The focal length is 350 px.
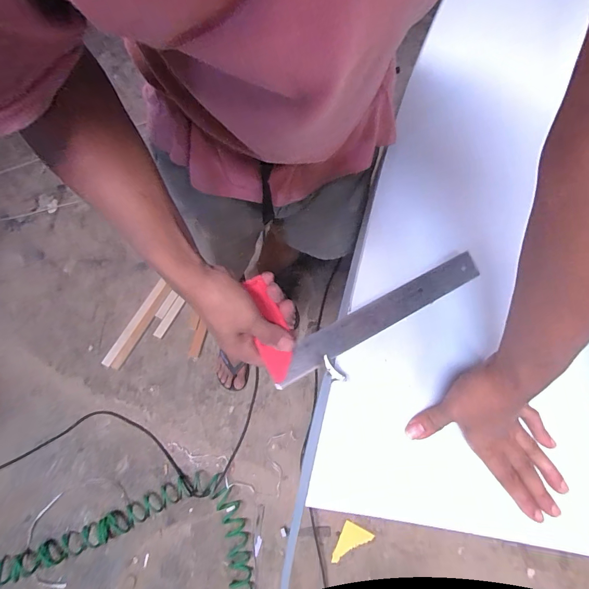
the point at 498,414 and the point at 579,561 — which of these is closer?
the point at 498,414

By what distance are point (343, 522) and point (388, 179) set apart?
0.977 metres

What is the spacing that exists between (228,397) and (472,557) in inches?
32.62

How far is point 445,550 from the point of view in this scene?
0.994 metres

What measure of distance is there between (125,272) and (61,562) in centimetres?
86.5

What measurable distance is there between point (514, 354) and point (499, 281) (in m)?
0.202

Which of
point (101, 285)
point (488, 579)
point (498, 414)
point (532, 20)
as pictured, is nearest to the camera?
point (498, 414)

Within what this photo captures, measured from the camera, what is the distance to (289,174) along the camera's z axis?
482 millimetres

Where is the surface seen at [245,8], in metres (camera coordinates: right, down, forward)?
(-0.029, -0.171, 0.208)

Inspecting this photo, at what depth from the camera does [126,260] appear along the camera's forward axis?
1.288 meters

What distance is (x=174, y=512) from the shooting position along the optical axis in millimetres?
1011

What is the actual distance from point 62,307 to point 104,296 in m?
0.139

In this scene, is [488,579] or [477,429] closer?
[477,429]

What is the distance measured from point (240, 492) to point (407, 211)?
3.061ft

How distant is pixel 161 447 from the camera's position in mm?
1075

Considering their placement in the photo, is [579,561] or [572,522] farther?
[579,561]

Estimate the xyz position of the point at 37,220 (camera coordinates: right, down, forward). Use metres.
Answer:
(-0.996, -0.288, 1.357)

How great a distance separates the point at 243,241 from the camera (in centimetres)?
65.0

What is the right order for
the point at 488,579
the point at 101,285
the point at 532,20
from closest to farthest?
1. the point at 532,20
2. the point at 488,579
3. the point at 101,285

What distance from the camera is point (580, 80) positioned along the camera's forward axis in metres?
0.188

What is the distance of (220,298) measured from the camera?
35.8 cm

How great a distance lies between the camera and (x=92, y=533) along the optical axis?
988 millimetres

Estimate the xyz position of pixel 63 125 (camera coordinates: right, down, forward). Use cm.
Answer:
(-19.7, -14.4, 29.8)
